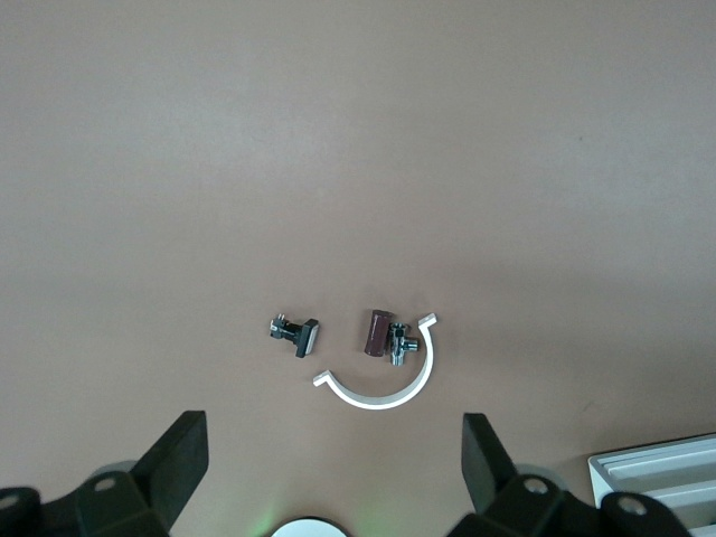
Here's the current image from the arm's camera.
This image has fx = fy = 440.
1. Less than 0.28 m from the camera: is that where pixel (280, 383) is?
No.
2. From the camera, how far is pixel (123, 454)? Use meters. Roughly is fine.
0.68 m.
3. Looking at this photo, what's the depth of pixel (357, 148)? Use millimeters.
584 mm.
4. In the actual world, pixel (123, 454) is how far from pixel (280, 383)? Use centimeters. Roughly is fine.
29 cm.
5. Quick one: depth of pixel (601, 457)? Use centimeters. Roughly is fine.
64 cm.
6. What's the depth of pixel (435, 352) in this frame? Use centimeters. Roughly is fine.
63 cm.
